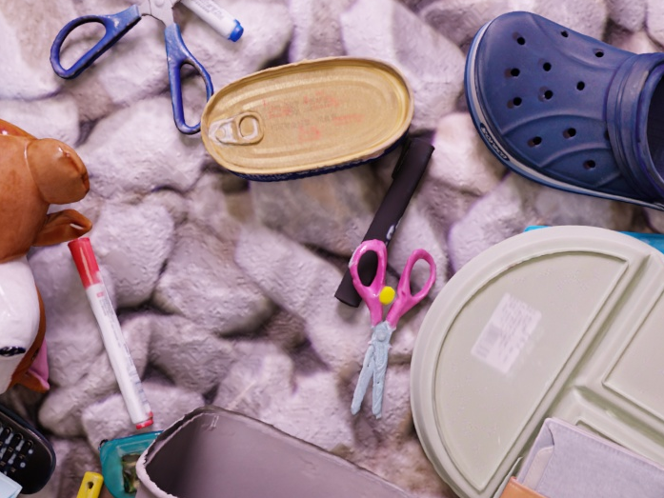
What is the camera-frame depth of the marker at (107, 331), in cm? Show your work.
Edge pixels: (77, 238), (146, 428)
True size parallel to the image plane ≈ 14.8 cm
Apparent size = √((146 - 77)² + (428 - 238)²) = 202 px
Focal length ≈ 870 px
Distance = focal length · true size / apparent size = 870 · 14.8 / 202 = 63.7 cm
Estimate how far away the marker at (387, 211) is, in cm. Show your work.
Edge pixels: (428, 132), (346, 305)
True size parallel to the image plane ≈ 13.9 cm
Apparent size = √((428 - 346)² + (305 - 132)²) = 191 px
Distance = focal length · true size / apparent size = 870 · 13.9 / 191 = 63.3 cm
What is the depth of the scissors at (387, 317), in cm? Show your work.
Edge pixels: (385, 245), (351, 412)
True size parallel to the image plane ≈ 12.5 cm
Apparent size = √((385 - 351)² + (412 - 245)²) = 170 px
Distance = focal length · true size / apparent size = 870 · 12.5 / 170 = 64.0 cm
